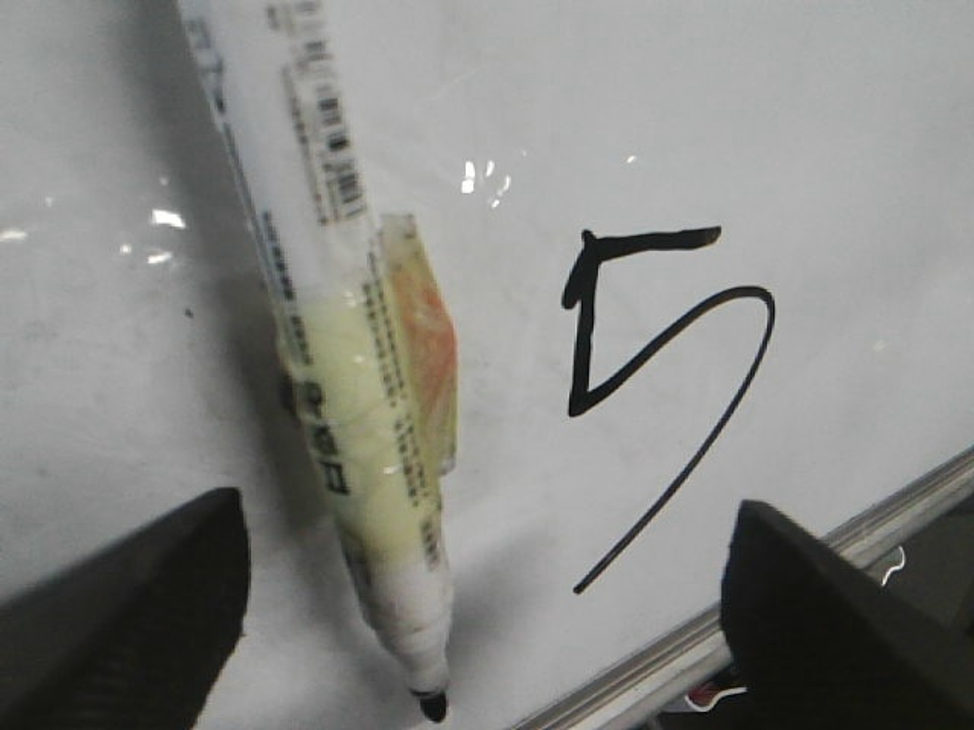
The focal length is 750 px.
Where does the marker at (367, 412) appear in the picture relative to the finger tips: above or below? In the picture, the marker at (367, 412) is above the finger tips.
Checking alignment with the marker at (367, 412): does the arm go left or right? Should be left.
